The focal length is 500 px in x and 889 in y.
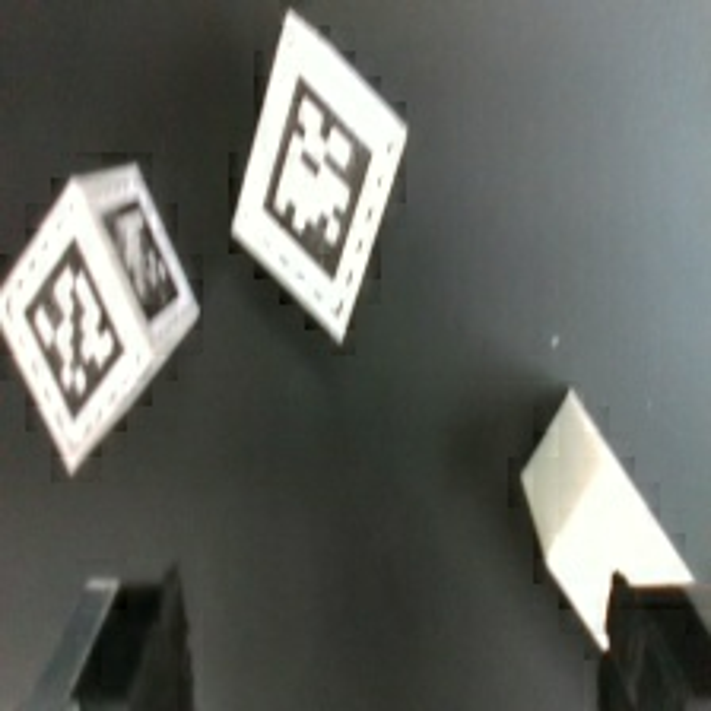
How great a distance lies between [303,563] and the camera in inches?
6.46

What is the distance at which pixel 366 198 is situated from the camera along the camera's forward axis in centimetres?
11.6

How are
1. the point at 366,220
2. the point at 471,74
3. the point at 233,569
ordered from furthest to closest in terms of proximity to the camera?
the point at 233,569, the point at 471,74, the point at 366,220

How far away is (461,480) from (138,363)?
0.309ft

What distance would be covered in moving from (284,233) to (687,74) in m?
0.11

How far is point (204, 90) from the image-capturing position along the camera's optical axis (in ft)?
0.47

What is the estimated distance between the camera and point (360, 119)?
11.3cm

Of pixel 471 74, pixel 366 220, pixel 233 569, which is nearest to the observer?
pixel 366 220

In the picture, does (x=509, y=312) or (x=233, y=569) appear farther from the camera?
(x=233, y=569)

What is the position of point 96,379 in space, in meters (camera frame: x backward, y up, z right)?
(-0.129, -0.004, -0.068)

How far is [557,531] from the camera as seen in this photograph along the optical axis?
12.5cm

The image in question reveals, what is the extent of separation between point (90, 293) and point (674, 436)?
6.36 inches

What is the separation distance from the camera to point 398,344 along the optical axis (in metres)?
0.15

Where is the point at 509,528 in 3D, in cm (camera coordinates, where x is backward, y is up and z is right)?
(-15.6, -3.1, 4.6)

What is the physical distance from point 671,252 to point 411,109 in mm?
75

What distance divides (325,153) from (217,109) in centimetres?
4.7

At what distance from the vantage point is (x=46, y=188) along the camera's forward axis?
153mm

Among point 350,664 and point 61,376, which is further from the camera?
point 350,664

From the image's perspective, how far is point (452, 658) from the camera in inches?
6.49

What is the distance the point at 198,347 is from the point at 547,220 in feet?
0.35

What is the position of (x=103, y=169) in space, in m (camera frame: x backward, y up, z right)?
(-0.150, 0.030, -0.077)

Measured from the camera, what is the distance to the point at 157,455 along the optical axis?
163mm

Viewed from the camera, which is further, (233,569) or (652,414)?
(233,569)
